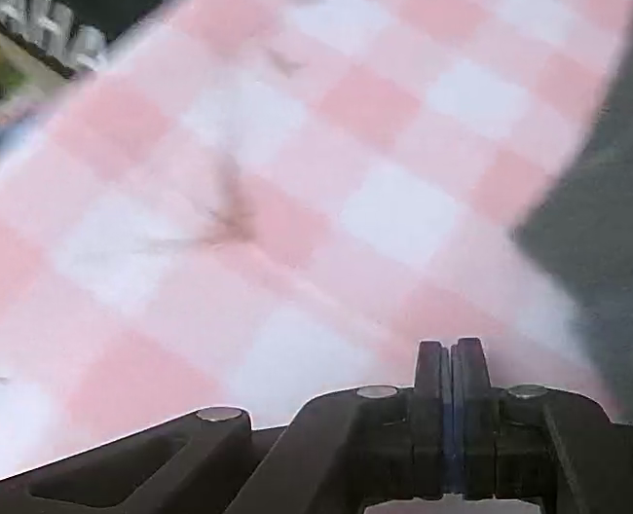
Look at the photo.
Question: For this image, determine the depth of the pink checked table cover at pixel column 298, row 193. No need to be exact.
Answer: Approximately 188 mm.

Question: What's the distance from my viewpoint to pixel column 162, row 77? No need to be exact.
Answer: Approximately 198 mm.

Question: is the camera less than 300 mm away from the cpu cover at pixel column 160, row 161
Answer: The camera can't see the cpu cover from here.

Question: So how far is pixel column 597, row 174 from pixel column 158, row 85? No need to be exact.
Answer: 128 mm or so.

